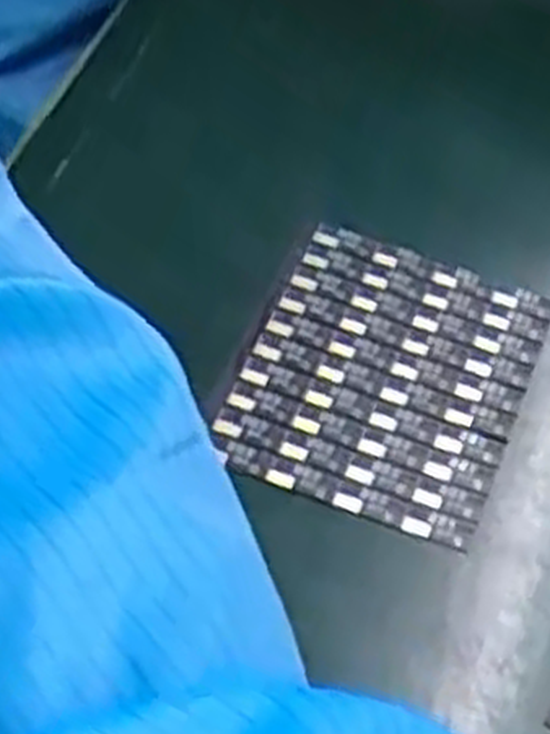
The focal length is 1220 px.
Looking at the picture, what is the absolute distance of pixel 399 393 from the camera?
0.352 metres

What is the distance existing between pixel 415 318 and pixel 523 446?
5.4 cm

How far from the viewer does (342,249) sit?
1.276ft

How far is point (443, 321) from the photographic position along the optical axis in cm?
36.9

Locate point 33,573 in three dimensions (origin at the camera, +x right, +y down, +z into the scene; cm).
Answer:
(-4.4, 3.8, 22.1)

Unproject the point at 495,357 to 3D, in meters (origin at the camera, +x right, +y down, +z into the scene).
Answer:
(0.065, -0.003, 0.359)

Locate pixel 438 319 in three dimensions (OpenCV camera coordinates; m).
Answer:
(0.049, -0.014, 0.368)

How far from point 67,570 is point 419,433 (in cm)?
14.6

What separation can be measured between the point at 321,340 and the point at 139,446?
0.425 ft

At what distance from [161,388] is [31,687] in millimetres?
72

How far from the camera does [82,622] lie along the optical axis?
218 mm

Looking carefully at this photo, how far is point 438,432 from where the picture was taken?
344 mm

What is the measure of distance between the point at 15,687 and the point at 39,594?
0.056 ft

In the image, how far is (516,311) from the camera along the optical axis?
0.370 m

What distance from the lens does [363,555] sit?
321 mm

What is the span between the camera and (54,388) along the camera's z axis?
257mm

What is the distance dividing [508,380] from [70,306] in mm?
147

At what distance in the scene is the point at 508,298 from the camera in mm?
372
